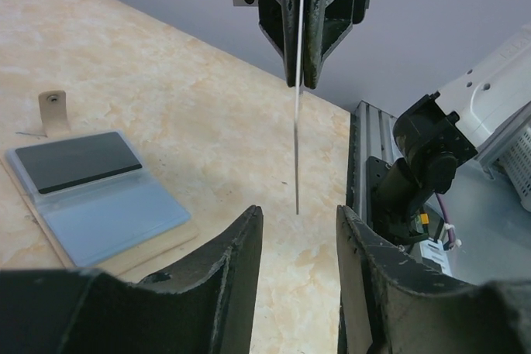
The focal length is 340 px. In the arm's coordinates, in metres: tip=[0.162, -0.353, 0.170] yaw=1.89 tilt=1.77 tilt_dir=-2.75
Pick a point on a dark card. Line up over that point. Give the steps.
Dark card: pixel (79, 163)
Where the gripper would land: below the picture
Offset right in the picture: about -0.155 m
Offset up in the picture: about 0.131 m
Picture right, in the arm's axes = (cos(yaw), sin(yaw)) = (cos(1.89), sin(1.89)) = (-0.314, 0.949)
Picture up, in the arm's axes = (-sin(yaw), cos(yaw)) = (-0.949, -0.314)
Move = offset right * picture right + offset up * picture up = -0.155 * (-0.314, 0.949) + 0.131 * (-0.949, -0.314) = (-0.076, -0.188) m
Goal = tip + move = (0.162, -0.353) + (-0.076, -0.188) = (0.086, -0.541) m
Length of the move = sqrt((-0.076)^2 + (-0.188)^2) = 0.203 m
Lined up before moving (within 0.02 m)? 0.203 >= 0.02, so no
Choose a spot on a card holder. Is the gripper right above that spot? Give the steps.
Card holder: pixel (112, 215)
Where the gripper would land: below the picture
Offset right in the picture: about -0.108 m
Offset up in the picture: about 0.090 m
Picture right, in the arm's axes = (cos(yaw), sin(yaw)) = (cos(1.89), sin(1.89)) = (-0.314, 0.949)
Picture up, in the arm's axes = (-sin(yaw), cos(yaw)) = (-0.949, -0.314)
Move = offset right * picture right + offset up * picture up = -0.108 * (-0.314, 0.949) + 0.090 * (-0.949, -0.314) = (-0.051, -0.131) m
Goal = tip + move = (0.162, -0.353) + (-0.051, -0.131) = (0.111, -0.484) m
Length of the move = sqrt((-0.051)^2 + (-0.131)^2) = 0.141 m
Lined up (within 0.02 m)? 0.141 >= 0.02, so no
